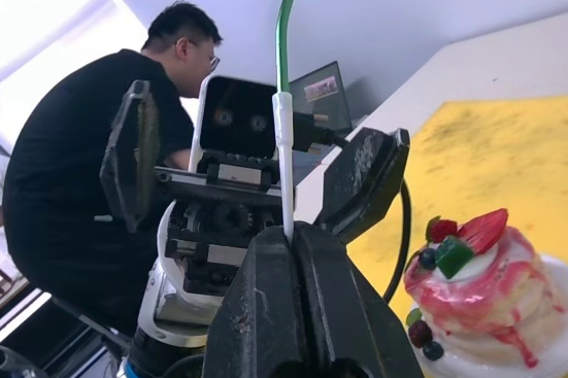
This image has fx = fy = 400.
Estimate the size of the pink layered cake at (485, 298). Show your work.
True size ≈ 9.4 cm
Endpoints: (480, 361), (492, 213)
Apparent size = sqrt((492 - 480)^2 + (361 - 213)^2) = 148 px
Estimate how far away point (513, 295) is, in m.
0.225
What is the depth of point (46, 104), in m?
0.895
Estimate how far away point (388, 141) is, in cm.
11.8
